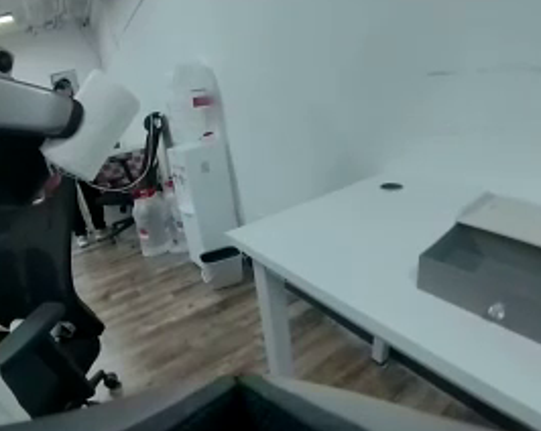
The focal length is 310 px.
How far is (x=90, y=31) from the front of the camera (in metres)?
4.009

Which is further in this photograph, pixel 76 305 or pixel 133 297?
pixel 133 297

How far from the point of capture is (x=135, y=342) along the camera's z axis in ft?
4.616

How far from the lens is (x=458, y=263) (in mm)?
450

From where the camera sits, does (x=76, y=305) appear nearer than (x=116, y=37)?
Yes

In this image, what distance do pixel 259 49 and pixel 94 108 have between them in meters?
1.329

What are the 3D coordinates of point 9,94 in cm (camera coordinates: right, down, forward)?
(-14.5, -7.0, 13.2)

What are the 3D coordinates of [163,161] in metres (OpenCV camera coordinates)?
(-0.981, -0.506, 2.712)

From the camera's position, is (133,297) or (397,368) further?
(133,297)

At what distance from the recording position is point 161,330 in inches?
58.62

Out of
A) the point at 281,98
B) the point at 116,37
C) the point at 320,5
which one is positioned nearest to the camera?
the point at 320,5

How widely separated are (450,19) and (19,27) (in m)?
5.448

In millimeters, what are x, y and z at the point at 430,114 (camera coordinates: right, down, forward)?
(450, -281, 805)

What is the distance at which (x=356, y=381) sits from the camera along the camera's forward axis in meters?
1.097

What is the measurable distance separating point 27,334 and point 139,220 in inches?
70.78

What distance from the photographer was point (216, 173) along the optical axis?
1801 millimetres

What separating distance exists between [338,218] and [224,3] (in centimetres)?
133.4

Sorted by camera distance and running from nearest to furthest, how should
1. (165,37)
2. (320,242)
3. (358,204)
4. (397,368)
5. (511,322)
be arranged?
(511,322)
(320,242)
(358,204)
(397,368)
(165,37)

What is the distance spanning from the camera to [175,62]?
2.029 m

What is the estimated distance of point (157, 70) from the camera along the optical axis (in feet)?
7.701

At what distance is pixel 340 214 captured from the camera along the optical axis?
715 mm

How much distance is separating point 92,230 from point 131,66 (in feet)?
5.966

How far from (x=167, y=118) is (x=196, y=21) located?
1.043 metres
